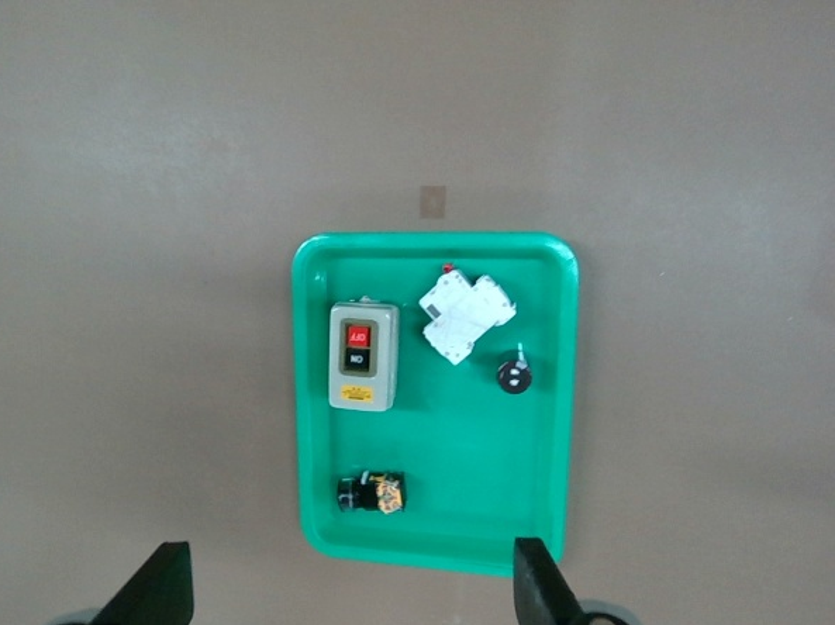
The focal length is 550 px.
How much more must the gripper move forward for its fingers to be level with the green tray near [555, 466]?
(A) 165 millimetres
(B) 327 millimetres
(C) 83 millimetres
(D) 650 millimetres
B
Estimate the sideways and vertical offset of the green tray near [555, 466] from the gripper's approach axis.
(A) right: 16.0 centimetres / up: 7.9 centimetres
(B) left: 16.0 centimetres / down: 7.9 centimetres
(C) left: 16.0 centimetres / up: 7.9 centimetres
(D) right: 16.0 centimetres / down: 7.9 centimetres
D
